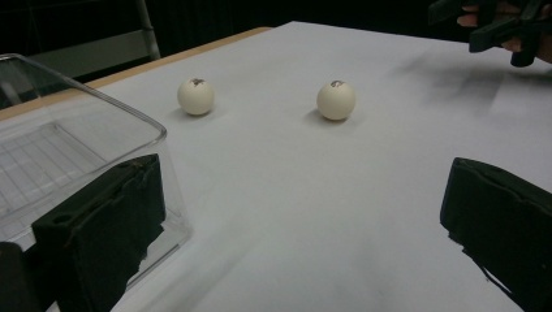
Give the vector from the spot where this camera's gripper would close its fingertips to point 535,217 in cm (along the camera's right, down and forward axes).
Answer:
(4.6, 0.6, -5.3)

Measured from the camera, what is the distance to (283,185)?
8.83 inches

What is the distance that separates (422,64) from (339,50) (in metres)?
0.139

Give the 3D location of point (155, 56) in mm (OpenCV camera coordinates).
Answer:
(-734, -608, 1713)

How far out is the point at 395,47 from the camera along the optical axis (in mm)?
501

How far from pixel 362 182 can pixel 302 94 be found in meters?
0.170

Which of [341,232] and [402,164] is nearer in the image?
[341,232]

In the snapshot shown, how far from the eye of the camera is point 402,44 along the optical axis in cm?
51.3

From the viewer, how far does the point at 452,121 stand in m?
0.295

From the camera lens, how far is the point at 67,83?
0.696 ft

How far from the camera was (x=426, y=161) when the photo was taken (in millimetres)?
244

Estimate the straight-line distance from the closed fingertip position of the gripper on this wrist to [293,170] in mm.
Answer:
125

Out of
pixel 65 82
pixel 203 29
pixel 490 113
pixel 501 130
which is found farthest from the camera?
pixel 203 29

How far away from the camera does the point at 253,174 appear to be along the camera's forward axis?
23.6 cm

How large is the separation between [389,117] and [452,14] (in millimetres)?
181

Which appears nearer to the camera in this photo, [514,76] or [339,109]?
[339,109]

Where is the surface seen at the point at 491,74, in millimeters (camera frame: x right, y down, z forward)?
(300, -114, 390)

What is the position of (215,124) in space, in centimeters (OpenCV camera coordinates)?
(-6.5, -3.5, 30.4)

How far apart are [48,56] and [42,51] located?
0.093 feet

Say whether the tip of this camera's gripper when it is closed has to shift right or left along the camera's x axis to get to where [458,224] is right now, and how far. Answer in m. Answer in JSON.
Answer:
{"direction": "right", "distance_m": 0.043}

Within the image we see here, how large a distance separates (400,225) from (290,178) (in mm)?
87

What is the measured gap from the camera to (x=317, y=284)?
15.9 centimetres

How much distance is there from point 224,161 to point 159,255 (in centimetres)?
10.0

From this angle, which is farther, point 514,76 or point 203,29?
point 203,29

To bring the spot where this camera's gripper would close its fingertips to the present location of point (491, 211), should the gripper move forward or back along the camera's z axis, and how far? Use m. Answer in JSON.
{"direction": "back", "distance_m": 0.043}

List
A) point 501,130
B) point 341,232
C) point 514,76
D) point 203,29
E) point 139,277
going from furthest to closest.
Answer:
point 203,29 > point 514,76 > point 501,130 > point 341,232 > point 139,277

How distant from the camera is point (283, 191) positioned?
219 millimetres
